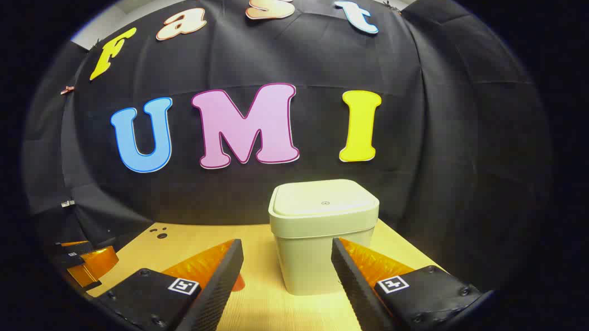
closer one (the spot at pixel (322, 294), the bin at (321, 239)) = The bin at (321, 239)
the spot at pixel (292, 66) camera range = 20.3 in
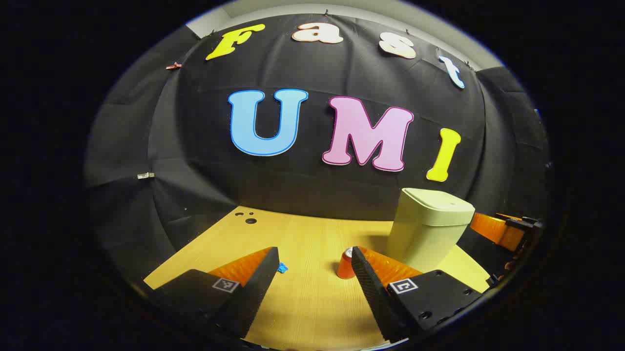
closer one (the orange pop can at (344, 266), the spot at pixel (359, 189)) = The orange pop can at (344, 266)
the pale bin at (429, 229) camera range = 10.4 in
